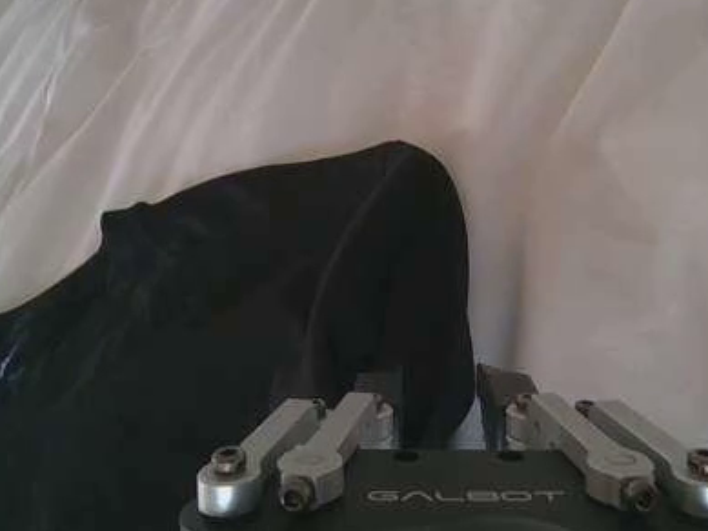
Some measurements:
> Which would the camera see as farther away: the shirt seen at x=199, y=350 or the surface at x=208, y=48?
The surface at x=208, y=48
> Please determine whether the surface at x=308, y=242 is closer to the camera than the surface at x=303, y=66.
Yes
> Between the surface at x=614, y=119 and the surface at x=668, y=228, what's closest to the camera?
The surface at x=668, y=228
